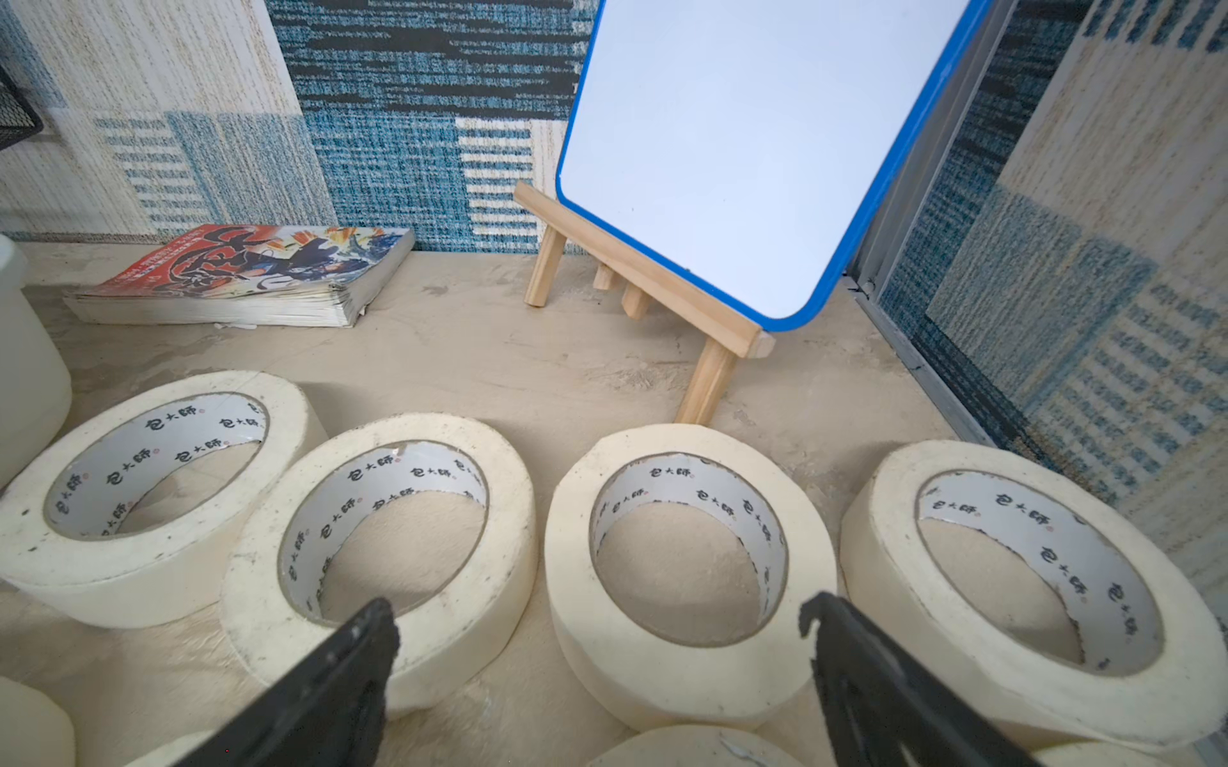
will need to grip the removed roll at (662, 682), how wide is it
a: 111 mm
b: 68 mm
a
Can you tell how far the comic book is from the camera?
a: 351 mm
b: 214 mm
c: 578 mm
a
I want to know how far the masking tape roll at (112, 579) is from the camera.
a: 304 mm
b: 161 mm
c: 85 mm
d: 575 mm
b
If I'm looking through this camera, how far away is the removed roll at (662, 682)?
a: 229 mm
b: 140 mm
b
